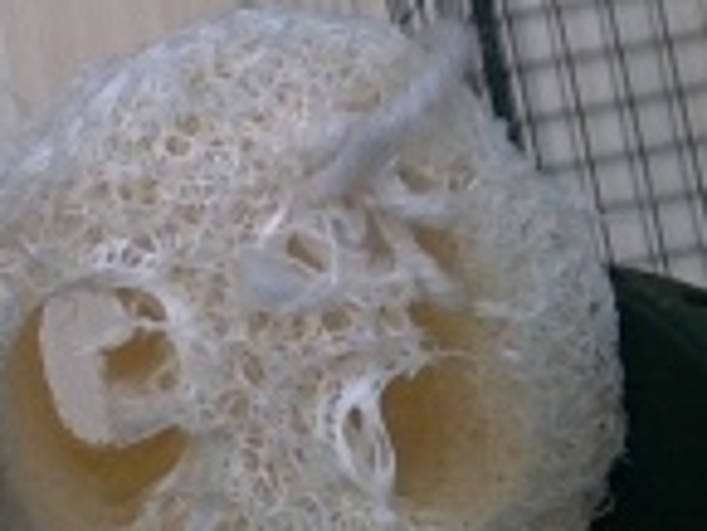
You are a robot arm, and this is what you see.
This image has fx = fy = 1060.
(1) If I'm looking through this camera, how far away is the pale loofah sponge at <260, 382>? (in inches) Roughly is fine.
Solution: 3 inches
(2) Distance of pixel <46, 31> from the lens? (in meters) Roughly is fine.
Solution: 0.26 meters
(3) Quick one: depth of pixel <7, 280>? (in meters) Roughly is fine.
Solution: 0.08 meters
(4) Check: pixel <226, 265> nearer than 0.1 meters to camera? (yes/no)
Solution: yes
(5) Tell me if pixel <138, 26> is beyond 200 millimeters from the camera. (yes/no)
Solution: yes
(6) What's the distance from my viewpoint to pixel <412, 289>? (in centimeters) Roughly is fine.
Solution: 9 centimeters
